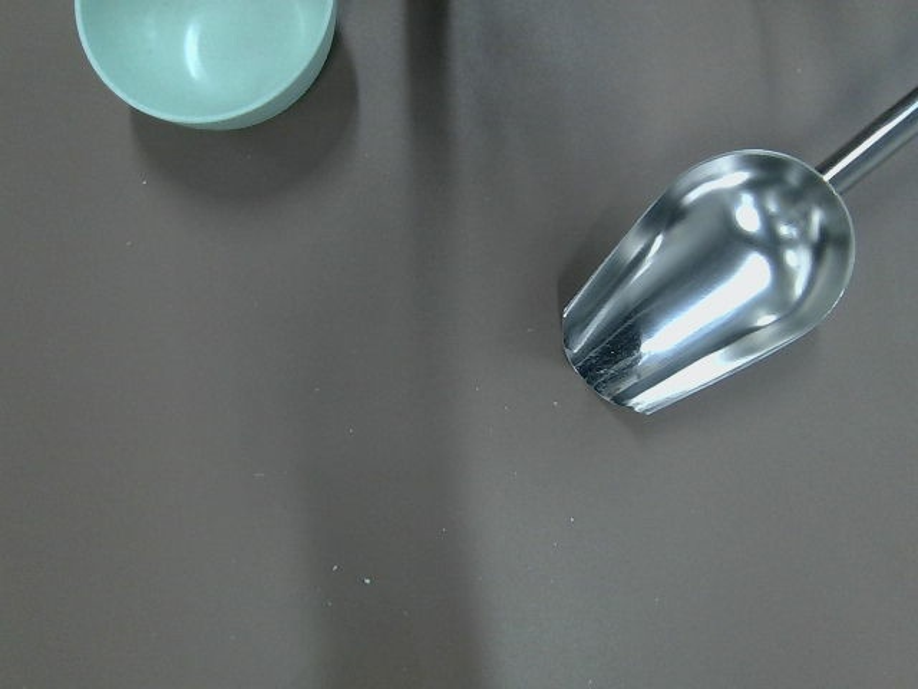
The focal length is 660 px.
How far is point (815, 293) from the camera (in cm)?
32.9
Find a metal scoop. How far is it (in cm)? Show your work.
Position in the image: (710, 279)
Endpoints: (709, 160), (801, 336)
Span in pixels = √((801 - 709)² + (336 - 160)²) = 199 px
Real span ≈ 9.8 cm
Depth = focal length · real span / span in pixels = 660 · 9.8 / 199 = 32.5 cm
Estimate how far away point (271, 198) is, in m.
0.382
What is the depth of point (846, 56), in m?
0.362
